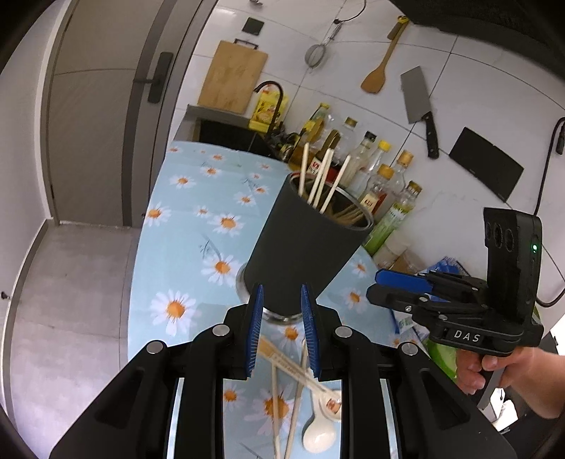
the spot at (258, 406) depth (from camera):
175 millimetres.
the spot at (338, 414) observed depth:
187 millimetres.
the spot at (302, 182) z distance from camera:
239 millimetres.
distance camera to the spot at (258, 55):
800 millimetres.
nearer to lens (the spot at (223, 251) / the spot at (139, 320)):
The spot at (139, 320).
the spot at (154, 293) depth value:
226 millimetres.
